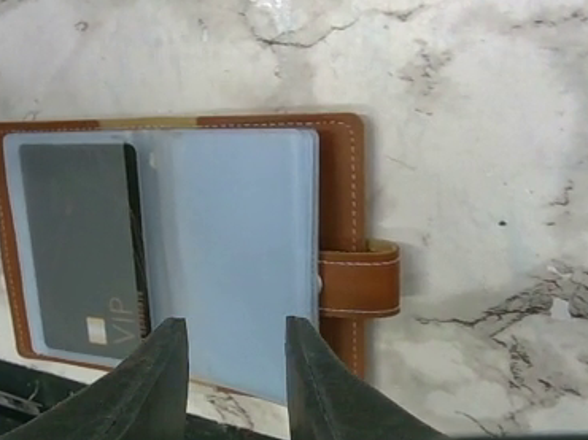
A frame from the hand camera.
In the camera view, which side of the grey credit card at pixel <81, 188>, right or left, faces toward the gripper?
Right.
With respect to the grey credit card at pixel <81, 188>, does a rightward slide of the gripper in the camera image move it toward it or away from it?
Away from it.
